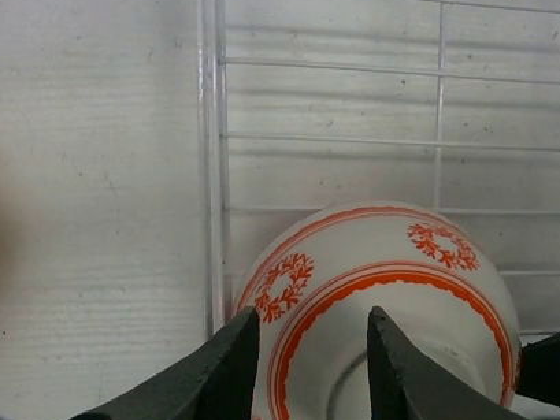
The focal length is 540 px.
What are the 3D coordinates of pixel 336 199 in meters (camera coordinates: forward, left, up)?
(0.251, -0.027, 0.005)

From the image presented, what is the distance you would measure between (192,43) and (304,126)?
2.35 inches

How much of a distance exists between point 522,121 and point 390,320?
16.7cm

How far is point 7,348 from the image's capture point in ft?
0.819

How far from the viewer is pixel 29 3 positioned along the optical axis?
238 mm

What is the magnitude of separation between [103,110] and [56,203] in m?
0.046

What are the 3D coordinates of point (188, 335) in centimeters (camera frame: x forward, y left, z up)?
(25.3, 4.3, -5.9)

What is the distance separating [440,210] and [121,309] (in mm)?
157

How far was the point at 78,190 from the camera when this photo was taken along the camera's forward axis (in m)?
0.246

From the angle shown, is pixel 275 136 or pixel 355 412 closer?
pixel 355 412

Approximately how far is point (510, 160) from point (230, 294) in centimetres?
15.0

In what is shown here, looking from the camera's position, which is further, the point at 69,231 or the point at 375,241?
the point at 69,231

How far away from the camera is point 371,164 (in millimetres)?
250

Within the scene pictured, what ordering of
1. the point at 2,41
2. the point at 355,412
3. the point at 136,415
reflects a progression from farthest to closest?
the point at 2,41
the point at 355,412
the point at 136,415

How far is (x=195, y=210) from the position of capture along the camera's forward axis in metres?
0.249

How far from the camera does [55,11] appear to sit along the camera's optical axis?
0.239 metres

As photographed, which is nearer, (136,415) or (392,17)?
(136,415)

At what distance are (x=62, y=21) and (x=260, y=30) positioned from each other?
3.24 inches

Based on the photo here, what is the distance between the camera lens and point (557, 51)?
249 mm

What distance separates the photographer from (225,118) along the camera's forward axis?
0.246 metres

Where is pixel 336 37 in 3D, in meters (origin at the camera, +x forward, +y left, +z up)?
(0.245, -0.026, 0.077)

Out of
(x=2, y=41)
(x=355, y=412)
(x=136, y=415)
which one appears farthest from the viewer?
(x=2, y=41)

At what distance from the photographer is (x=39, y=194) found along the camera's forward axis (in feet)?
0.804
